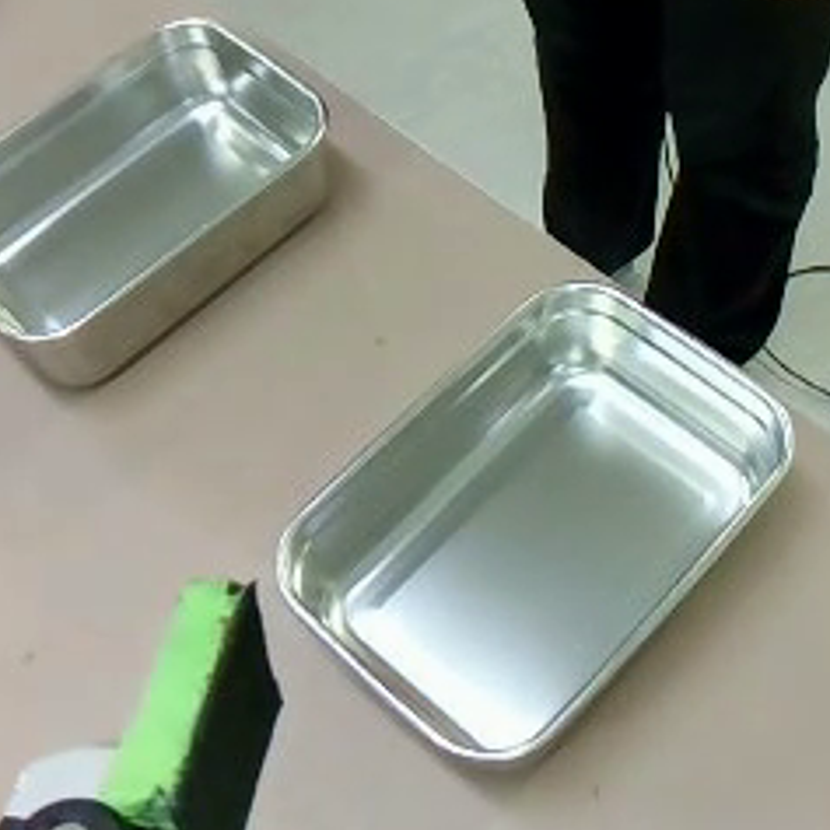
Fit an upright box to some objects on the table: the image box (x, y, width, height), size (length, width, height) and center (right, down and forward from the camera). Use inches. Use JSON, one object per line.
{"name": "silver metal tray", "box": [277, 284, 514, 479], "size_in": [7.1, 4.8, 1.8], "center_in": [1.9, 1.6, 19.7]}

